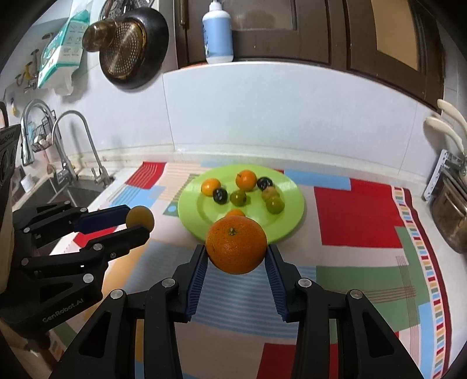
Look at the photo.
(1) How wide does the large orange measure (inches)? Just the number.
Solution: 1.5
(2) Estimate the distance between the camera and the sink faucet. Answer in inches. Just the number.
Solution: 16.3
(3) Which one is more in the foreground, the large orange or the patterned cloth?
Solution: large orange
